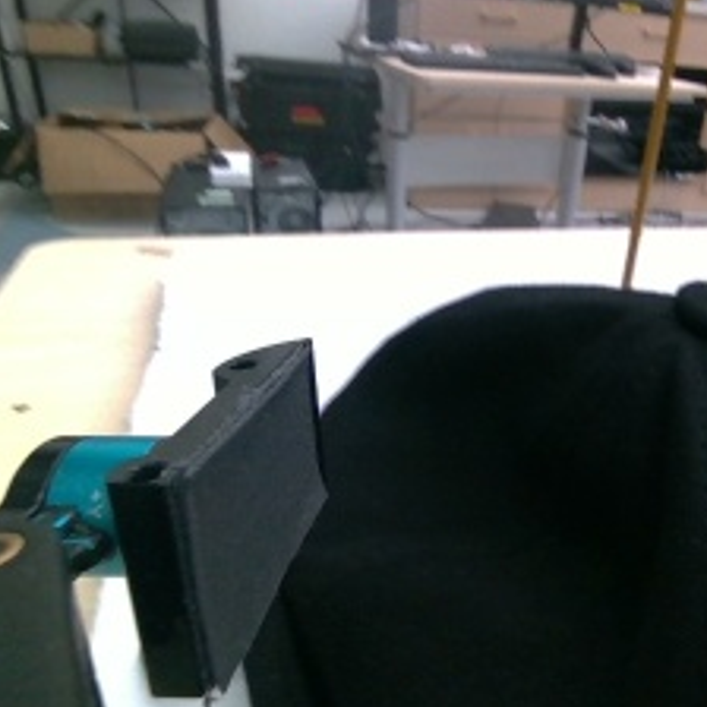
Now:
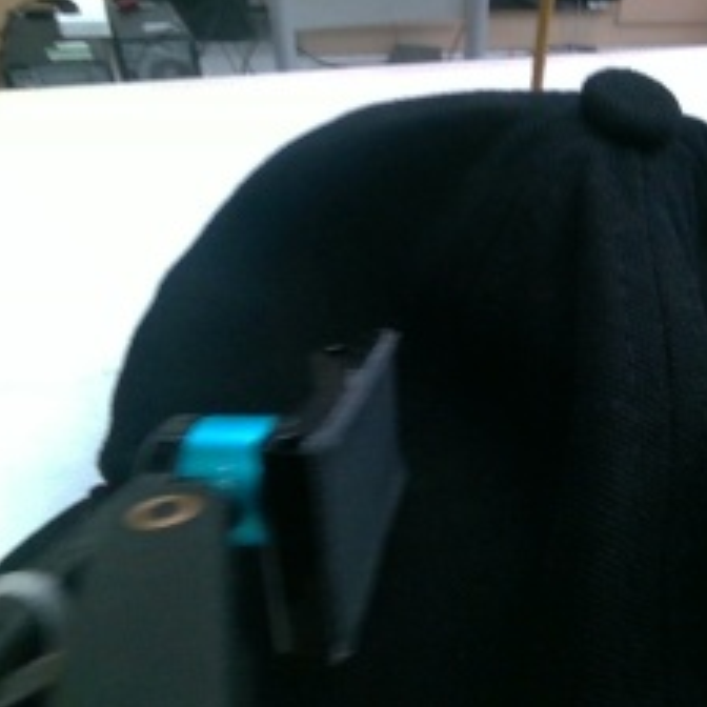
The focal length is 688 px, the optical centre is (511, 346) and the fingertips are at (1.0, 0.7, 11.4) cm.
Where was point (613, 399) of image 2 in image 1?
[693, 537]
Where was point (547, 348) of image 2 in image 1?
[634, 501]
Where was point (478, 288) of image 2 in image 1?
[577, 445]
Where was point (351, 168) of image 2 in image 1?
[479, 337]
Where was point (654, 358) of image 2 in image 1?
out of view
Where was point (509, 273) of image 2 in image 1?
[605, 434]
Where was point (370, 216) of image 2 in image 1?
[491, 376]
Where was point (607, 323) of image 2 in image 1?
[689, 478]
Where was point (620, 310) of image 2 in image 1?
[700, 469]
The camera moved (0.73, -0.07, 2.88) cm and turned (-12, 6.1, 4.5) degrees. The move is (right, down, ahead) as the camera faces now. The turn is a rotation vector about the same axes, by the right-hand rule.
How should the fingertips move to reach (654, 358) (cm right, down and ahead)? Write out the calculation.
Same point in image 1: out of view, so can't triangulate
Depth by eye ≈ 11.1 cm
Right of the camera = (x − centre x) × depth ÷ focal length = (654 − 511) × 11.1 ÷ 688 = 2.3 cm
Down from the camera = (y − centre y) × depth ÷ focal length = (358 − 346) × 11.1 ÷ 688 = 0.2 cm
From the fingertips = (right, down, depth) − fingertips = (2.3, 0.2, 11.1) − (1.0, 0.7, 11.4) = (1.3, -0.5, -0.3) cm
Between the fingers? yes
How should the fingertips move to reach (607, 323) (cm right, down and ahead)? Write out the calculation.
Same point in image 1: (689, 478)
Lens distortion: small
Corrected for the turn = (689, 478) rotated by (12, -6.1, -4.5) degrees = (614, 320)
Disparity in x = 614 − 607 = 7 px, too small to triangulate
Depth by eye ≈ 12.1 cm
Right of the camera = (x − centre x) × depth ÷ focal length = (607 − 511) × 12.1 ÷ 688 = 1.7 cm
Down from the camera = (y − centre y) × depth ÷ focal length = (323 − 346) × 12.1 ÷ 688 = -0.4 cm
From the fingertips = (right, down, depth) − fingertips = (1.7, -0.4, 12.1) − (1.0, 0.7, 11.4) = (0.7, -1.1, 0.7) cm
Between the fingers? maybe
